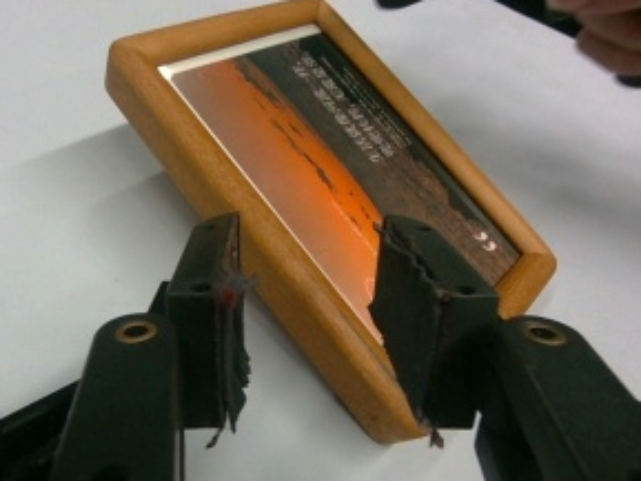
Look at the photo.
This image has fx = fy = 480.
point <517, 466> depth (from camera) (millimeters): 70
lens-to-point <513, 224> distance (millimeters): 216
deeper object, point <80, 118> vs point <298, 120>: point <80, 118>
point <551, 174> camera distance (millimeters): 307
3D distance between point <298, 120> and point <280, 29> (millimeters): 53
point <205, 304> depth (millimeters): 73
